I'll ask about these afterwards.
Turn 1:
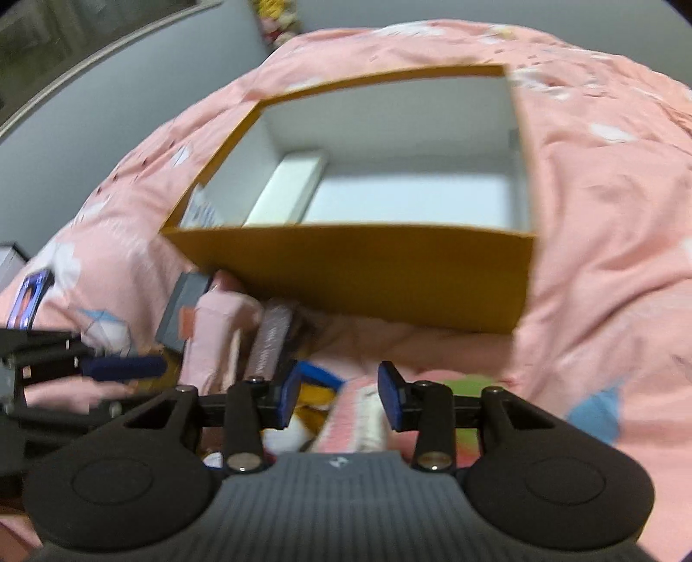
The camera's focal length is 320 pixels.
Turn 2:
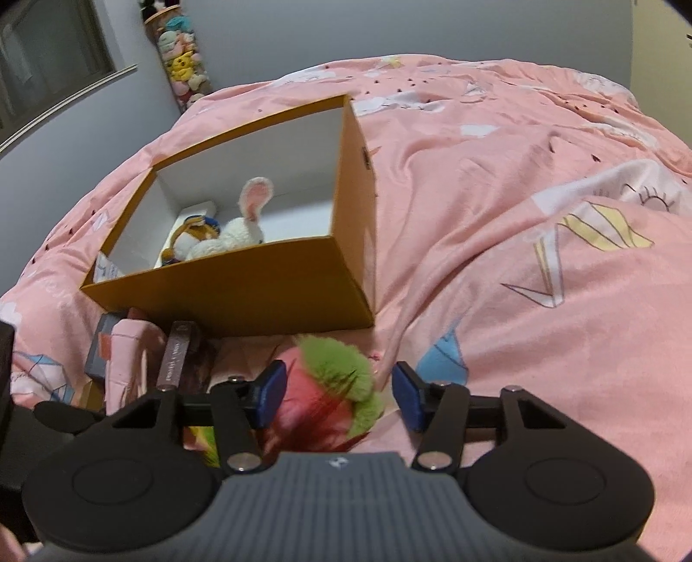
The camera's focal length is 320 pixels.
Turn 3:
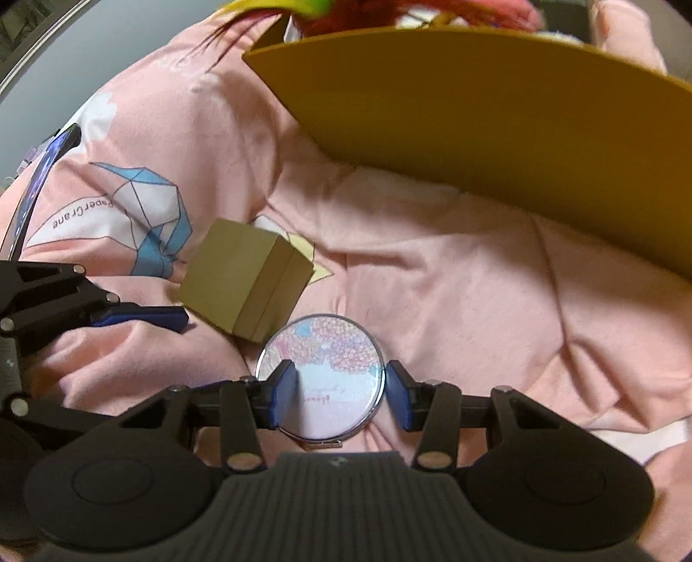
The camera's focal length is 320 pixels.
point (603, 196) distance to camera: 4.2 inches.
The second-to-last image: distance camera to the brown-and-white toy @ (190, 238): 12.7 inches.
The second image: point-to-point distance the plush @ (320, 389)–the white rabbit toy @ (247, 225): 8.2 inches.
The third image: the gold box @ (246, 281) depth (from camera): 6.5 inches.
